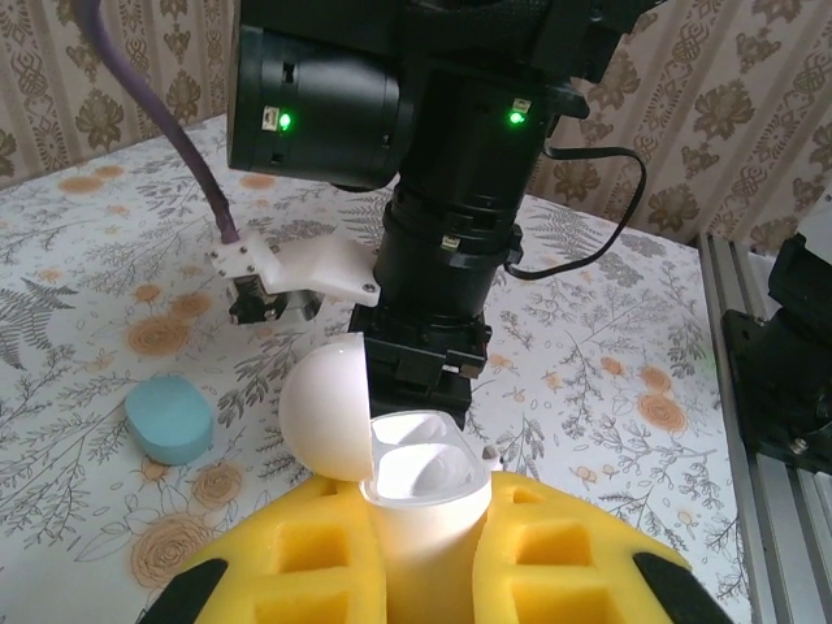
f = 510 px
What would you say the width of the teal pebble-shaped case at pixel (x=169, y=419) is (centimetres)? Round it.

Maybe 6 centimetres.

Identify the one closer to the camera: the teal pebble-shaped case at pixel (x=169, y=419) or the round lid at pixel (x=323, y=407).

That's the round lid.

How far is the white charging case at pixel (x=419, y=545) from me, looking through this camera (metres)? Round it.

Maybe 0.07 metres.

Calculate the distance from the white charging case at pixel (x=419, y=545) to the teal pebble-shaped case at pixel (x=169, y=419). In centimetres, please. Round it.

27 centimetres

